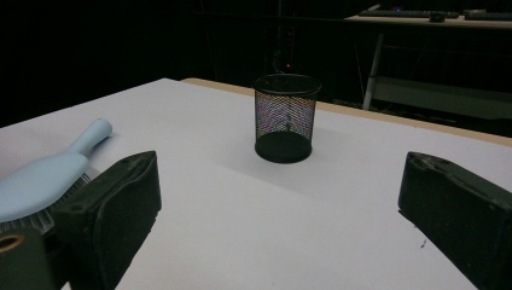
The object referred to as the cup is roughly 12.6 centimetres long.
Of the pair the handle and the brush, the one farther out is the handle.
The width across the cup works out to 7.5 centimetres.
